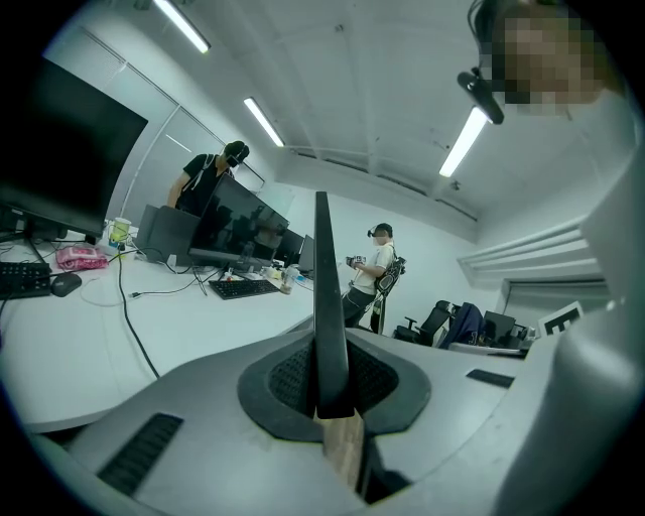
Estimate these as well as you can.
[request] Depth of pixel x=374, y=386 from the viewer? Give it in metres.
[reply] Approximately 0.06m.
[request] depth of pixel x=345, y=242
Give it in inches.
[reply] Maybe 127in.
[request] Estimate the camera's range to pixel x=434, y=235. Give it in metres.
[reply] About 2.87m from the camera.
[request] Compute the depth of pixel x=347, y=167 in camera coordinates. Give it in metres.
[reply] About 3.55m.
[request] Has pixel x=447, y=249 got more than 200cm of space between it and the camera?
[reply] yes
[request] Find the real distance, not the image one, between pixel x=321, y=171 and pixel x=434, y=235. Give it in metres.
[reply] About 3.11m, straight-line.
